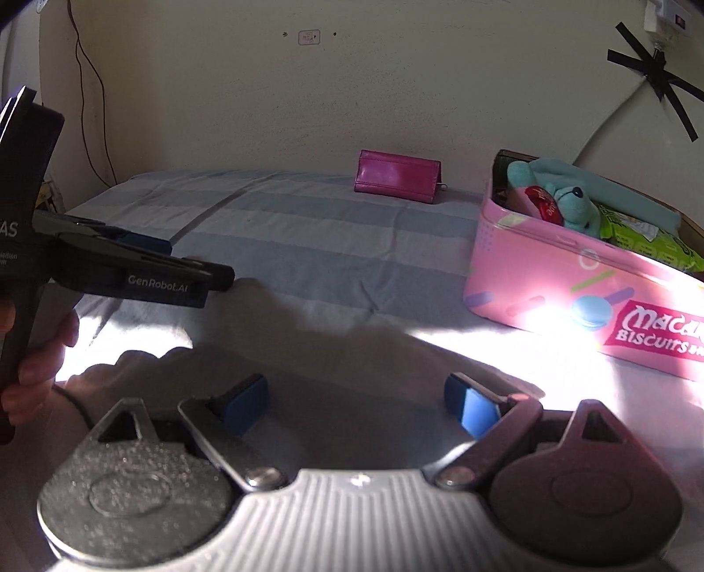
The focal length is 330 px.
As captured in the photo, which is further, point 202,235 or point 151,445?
point 202,235

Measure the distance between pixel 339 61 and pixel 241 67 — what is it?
160 mm

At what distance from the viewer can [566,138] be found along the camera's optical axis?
33.3 centimetres

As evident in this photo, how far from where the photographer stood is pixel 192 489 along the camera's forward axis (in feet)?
0.16

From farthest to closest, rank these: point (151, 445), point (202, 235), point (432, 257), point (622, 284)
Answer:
point (202, 235), point (432, 257), point (622, 284), point (151, 445)

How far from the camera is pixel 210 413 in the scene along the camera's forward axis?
0.08m

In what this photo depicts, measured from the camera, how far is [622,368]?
0.15 m

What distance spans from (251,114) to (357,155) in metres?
0.19

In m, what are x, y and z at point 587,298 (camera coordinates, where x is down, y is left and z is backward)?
(-0.003, -0.128, -0.153)

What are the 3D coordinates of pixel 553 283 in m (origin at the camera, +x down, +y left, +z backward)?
(-0.012, -0.107, -0.159)

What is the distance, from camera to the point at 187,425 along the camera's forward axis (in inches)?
2.85

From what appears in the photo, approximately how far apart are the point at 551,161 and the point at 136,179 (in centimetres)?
69.3

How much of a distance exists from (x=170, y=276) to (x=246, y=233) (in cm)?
15.3

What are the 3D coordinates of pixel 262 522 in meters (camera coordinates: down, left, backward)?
(0.035, 0.016, -0.043)

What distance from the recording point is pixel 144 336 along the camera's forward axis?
6.98 inches

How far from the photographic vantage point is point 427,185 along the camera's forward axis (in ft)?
1.15

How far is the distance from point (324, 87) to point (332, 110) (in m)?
0.04

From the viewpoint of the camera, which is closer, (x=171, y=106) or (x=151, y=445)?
(x=151, y=445)

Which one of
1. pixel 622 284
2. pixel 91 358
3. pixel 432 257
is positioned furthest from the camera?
pixel 432 257

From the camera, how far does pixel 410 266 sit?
0.24 meters

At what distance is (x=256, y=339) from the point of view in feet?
0.59

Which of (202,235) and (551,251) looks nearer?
(551,251)

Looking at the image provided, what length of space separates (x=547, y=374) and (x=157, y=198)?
0.50m
